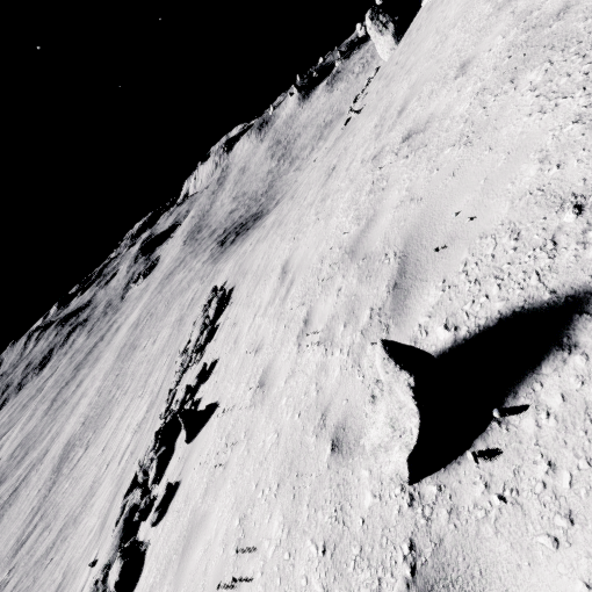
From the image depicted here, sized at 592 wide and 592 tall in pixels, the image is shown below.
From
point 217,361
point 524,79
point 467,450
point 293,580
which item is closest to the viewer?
point 467,450

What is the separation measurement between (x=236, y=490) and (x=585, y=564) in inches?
140

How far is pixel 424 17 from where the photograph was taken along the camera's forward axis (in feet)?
48.7

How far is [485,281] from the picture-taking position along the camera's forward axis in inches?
84.6

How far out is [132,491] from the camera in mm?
10981

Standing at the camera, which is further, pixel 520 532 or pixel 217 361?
pixel 217 361

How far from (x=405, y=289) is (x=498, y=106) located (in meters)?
1.95

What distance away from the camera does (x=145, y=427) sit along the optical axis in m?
22.0

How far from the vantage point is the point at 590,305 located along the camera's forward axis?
4.86 ft

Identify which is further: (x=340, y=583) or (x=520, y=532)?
(x=340, y=583)

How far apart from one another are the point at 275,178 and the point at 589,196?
7161 centimetres

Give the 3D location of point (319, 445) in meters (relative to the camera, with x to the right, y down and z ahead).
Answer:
(0.19, 1.19, 2.88)

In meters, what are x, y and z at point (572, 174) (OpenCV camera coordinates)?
(1.52, -0.66, 1.98)

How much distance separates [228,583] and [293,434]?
1290mm

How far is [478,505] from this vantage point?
145 centimetres

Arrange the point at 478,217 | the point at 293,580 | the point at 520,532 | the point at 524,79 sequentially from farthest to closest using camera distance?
the point at 524,79 → the point at 478,217 → the point at 293,580 → the point at 520,532

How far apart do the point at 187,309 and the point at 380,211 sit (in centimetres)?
2947

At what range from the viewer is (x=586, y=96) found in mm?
2250

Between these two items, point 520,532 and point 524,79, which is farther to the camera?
point 524,79

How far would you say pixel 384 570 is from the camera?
1690 mm

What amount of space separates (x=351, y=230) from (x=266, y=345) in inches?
94.2

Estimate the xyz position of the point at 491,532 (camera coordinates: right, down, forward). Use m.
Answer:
(0.75, 0.91, 1.34)

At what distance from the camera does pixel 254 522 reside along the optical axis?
318 cm
